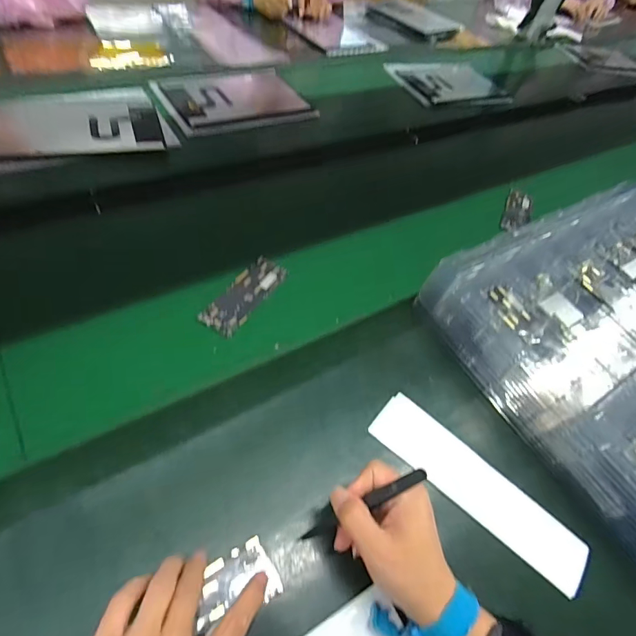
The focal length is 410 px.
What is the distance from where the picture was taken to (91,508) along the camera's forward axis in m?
0.32

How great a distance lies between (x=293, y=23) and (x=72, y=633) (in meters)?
1.36

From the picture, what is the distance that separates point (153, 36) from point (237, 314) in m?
0.83

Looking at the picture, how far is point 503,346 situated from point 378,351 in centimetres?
13.1

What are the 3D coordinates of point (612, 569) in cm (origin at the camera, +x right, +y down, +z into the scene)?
(27.8, 23.8, 38.7)

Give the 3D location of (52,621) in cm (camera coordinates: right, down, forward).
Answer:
(-18.4, 21.0, 28.4)

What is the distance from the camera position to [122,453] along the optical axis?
34.8 cm

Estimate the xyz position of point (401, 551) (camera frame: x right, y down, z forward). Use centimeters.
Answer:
(5.8, 16.4, 28.7)

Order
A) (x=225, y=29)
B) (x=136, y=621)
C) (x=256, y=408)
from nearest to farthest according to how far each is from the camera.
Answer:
(x=136, y=621)
(x=256, y=408)
(x=225, y=29)

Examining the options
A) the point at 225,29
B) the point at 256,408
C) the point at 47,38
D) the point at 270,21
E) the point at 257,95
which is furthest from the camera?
the point at 225,29

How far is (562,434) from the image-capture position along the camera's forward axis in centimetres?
39.1

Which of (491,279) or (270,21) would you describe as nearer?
(491,279)

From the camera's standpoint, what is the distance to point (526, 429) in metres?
0.42

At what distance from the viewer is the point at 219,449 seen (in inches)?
14.47

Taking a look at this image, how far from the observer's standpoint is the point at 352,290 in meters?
0.51

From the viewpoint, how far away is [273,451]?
37.8 cm

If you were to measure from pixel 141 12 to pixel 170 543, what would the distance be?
1.20m

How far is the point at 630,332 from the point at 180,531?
0.50 m

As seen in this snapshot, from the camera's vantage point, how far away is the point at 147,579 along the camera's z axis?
10.65 inches

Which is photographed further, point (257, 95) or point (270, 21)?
point (270, 21)

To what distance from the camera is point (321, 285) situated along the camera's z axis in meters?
0.51

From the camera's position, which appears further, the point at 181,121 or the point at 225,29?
the point at 225,29

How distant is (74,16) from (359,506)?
1158mm
